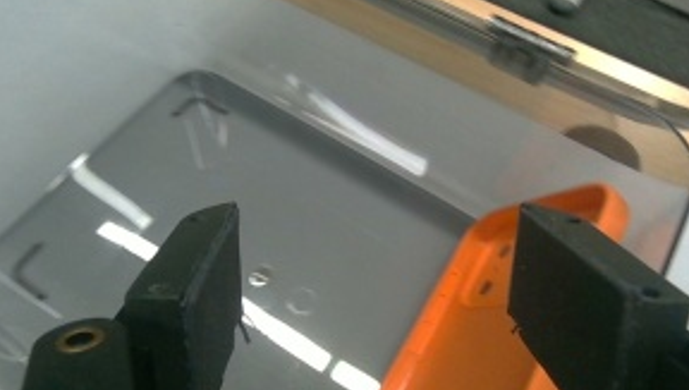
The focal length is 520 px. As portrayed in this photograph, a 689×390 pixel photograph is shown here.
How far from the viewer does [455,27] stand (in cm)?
18.9

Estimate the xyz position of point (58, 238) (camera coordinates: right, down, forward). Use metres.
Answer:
(-0.131, 0.020, 0.232)

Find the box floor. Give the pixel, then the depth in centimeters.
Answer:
(183, 147), 26.2 centimeters

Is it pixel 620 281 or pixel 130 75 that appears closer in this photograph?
pixel 620 281

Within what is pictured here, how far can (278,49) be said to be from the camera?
11.83 inches

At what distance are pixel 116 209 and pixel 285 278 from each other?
88 mm

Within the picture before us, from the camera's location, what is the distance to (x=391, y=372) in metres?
0.204

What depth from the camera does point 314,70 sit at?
0.294 metres

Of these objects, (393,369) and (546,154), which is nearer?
(393,369)

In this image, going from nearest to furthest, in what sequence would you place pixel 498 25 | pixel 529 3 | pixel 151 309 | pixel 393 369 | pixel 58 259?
pixel 151 309 < pixel 498 25 < pixel 393 369 < pixel 58 259 < pixel 529 3

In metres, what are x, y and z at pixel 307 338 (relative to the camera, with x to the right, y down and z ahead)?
(-0.016, 0.061, 0.217)

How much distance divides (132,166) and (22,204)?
52mm

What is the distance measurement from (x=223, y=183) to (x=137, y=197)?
0.041 m

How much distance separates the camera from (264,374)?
208 mm

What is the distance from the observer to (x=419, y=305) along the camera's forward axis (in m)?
0.227

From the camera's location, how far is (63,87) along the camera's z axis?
223 millimetres

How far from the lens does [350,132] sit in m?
0.273

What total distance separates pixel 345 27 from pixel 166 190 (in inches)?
5.70
